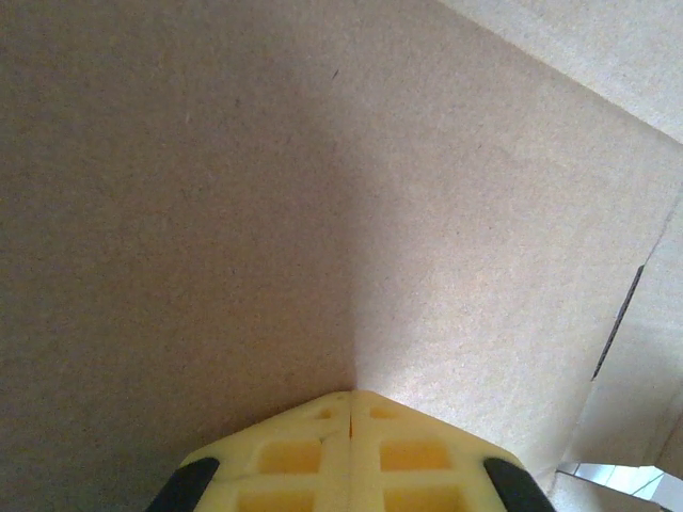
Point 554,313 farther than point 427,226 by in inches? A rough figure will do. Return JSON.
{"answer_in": 2}

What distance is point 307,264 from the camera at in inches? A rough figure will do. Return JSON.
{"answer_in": 3}

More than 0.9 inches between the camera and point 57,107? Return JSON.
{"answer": true}

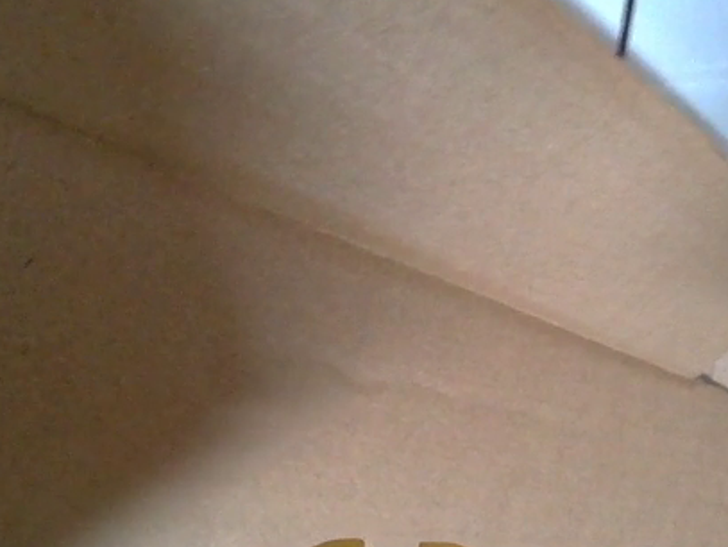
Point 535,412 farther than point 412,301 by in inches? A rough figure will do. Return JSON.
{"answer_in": 1}

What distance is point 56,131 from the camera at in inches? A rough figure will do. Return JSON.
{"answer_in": 4}

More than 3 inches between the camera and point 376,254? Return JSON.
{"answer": true}

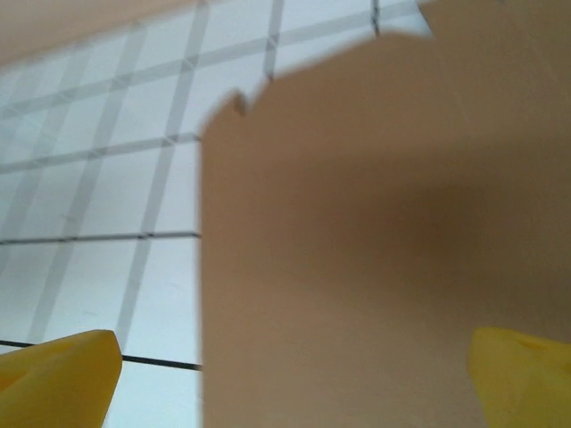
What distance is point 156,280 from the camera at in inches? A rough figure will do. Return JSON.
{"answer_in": 11}

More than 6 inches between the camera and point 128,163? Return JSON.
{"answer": true}

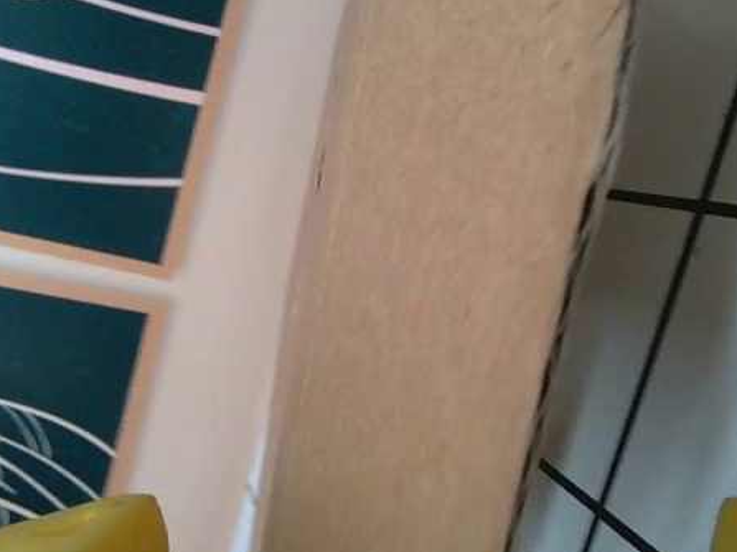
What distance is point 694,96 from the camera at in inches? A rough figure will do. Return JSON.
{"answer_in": 8}

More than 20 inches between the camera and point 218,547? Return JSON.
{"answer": true}

